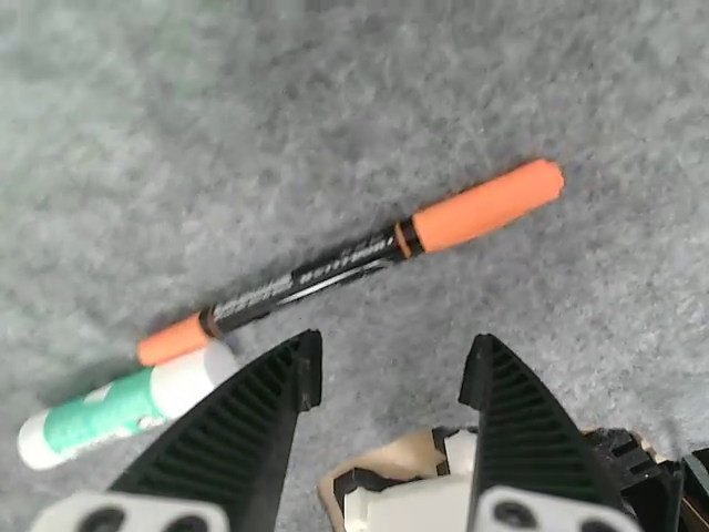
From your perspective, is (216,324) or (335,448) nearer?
(216,324)

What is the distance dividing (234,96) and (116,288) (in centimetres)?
7.3

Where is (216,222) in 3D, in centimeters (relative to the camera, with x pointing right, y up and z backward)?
(-4.4, 1.3, -14.7)

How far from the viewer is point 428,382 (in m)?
0.182

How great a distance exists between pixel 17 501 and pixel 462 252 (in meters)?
0.213

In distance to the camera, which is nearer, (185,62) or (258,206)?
(185,62)

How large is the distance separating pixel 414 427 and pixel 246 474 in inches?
4.73

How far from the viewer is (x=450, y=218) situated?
0.140m

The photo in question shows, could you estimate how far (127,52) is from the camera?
0.405 feet

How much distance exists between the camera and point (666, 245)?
156mm

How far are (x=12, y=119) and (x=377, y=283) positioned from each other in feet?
0.359

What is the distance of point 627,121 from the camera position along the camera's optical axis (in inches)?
5.33

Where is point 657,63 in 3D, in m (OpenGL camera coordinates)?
(0.075, 0.052, -0.128)

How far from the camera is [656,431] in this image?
0.200 metres

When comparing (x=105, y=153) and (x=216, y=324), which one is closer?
(x=105, y=153)

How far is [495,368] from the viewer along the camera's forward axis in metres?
0.115

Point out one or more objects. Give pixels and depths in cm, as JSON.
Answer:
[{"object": "orange-capped black marker", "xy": [355, 259], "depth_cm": 14.8}, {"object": "glue stick", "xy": [122, 411], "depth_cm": 16.4}]

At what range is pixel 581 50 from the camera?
12.6 cm
